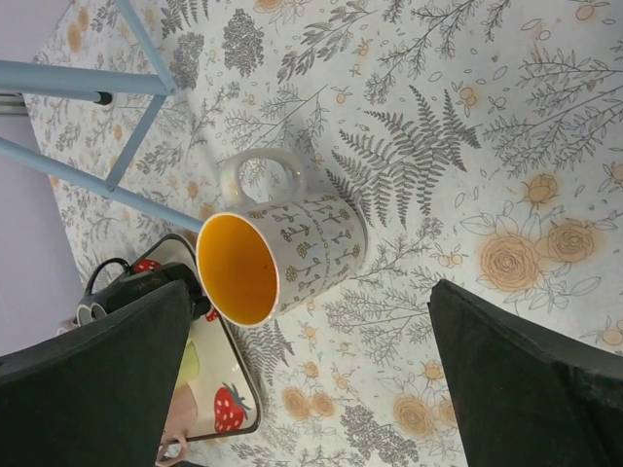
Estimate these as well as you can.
**Question:** how far apart point (420, 194) and point (455, 366)
(A) 0.223 m
(B) 0.159 m
**Answer:** (A)

**Question:** Which is farther away in this picture, point (455, 366) or point (523, 146)?
(A) point (523, 146)
(B) point (455, 366)
**Answer:** (A)

**Question:** Give me the depth of point (573, 40).
(A) 0.124 m
(B) 0.252 m
**Answer:** (B)

**Question:** So how far is point (43, 313) from point (573, 40)?
(A) 7.521 m
(B) 1.773 m
(C) 0.861 m
(D) 3.652 m
**Answer:** (C)

**Question:** Estimate the extra distance from the camera to point (546, 306) compared with point (137, 379).
(A) 1.101 m
(B) 0.609 m
(C) 0.337 m
(D) 0.186 m
**Answer:** (D)

